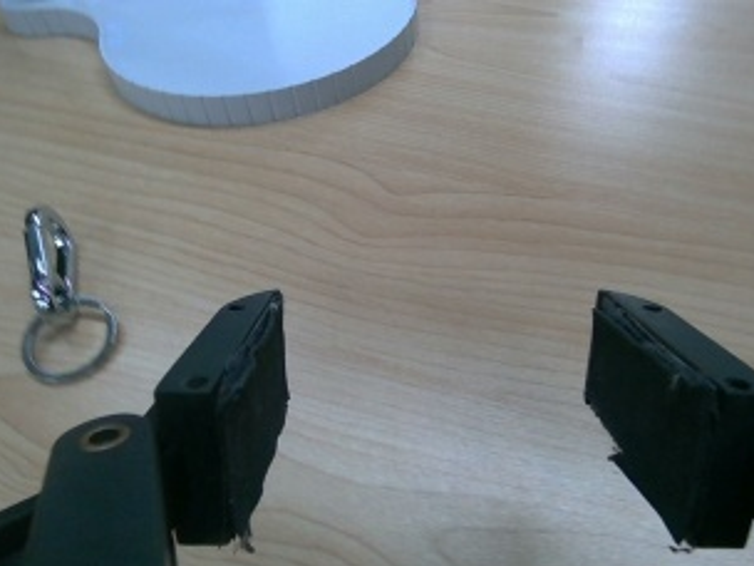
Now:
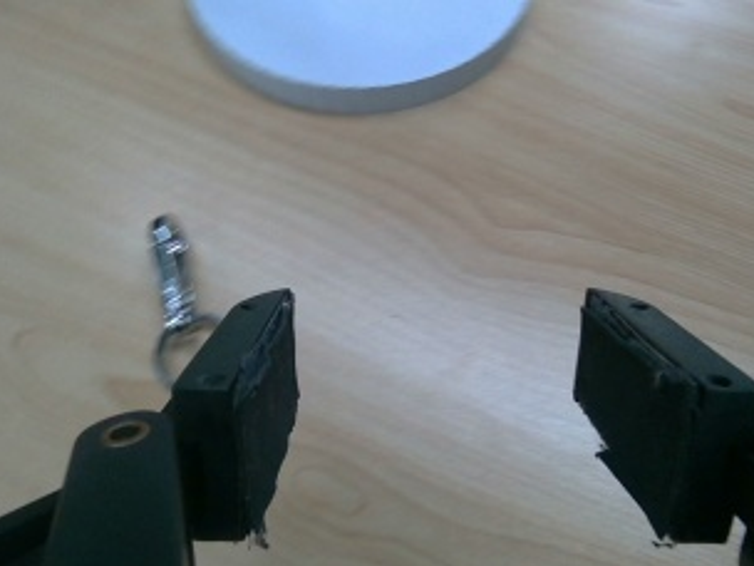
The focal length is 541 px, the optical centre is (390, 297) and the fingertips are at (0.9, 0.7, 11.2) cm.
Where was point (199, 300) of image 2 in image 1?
[78, 290]
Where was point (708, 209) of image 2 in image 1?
[609, 157]
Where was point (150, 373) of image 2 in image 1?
[19, 367]
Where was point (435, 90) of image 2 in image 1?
[331, 93]
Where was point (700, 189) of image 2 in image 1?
[599, 142]
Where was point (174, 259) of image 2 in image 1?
[53, 249]
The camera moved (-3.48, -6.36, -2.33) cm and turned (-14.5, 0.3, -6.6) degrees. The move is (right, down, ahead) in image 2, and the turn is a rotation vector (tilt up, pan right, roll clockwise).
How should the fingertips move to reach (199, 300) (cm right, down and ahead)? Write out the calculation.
Match in image 1: (78, 290)
Lens distortion: small
Without the rotation = (78, 290) rotated by (14.5, -0.3, 6.6) degrees = (71, 111)
Disparity in y = 111 - 300 = -189 px
Pixels from centre = 111 - 297 = -186 px
Depth = (focal length × move down - pixels from centre × move ahead) / disparity = (541 × (-6.36) - (-186) × (-2.33)) / (-189) = (-3440.76 - 433.38) / (-189) = -3874.14 / (-189) = 20.5 cm
Right of the camera = (x - centre x) × depth / focal length = (199 - 390) × 20.5 / 541 = -7.2 cm
Down from the camera = (y - centre y) × depth / focal length = (300 - 297) × 20.5 / 541 = 0.1 cm
Offset = (right, down, depth) - fingertips = (-7.2, 0.1, 20.5) - (0.9, 0.7, 11.2) = (-8.1, -0.6, 9.3) cm
Between the fingers? no
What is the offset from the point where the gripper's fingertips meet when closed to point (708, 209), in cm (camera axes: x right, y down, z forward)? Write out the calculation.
Match in image 1: (609, 157)
Lens distortion: small
Without the rotation = (609, 157) rotated by (14.5, -0.3, 6.6) degrees = (652, 28)
Disparity in y = 28 - 209 = -181 px
Pixels from centre = 28 - 297 = -269 px
Depth = (focal length × move down - pixels from centre × move ahead) / disparity = (541 × (-6.36) - (-269) × (-2.33)) / (-181) = (-3440.76 - 626.77) / (-181) = -4067.53 / (-181) = 22.5 cm
Right of the camera = (x - centre x) × depth / focal length = (708 - 390) × 22.5 / 541 = 13.2 cm
Down from the camera = (y - centre y) × depth / focal length = (209 - 297) × 22.5 / 541 = -3.7 cm
Offset = (right, down, depth) - fingertips = (13.2, -3.7, 22.5) - (0.9, 0.7, 11.2) = (12.3, -4.4, 11.3) cm
Between the fingers? no
